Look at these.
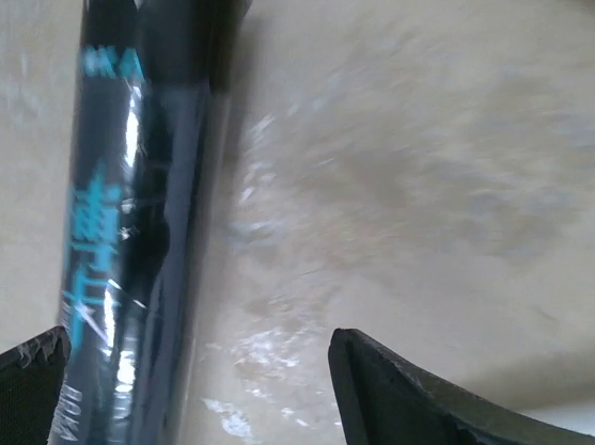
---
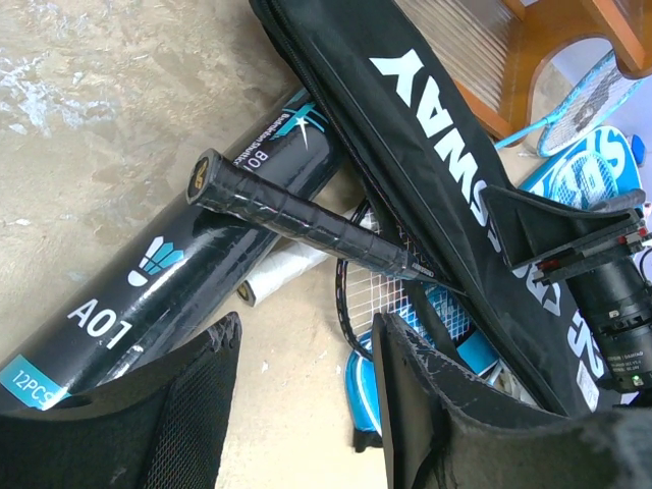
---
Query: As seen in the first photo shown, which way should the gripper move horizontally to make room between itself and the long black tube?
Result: right
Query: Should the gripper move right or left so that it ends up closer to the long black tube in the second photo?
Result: left
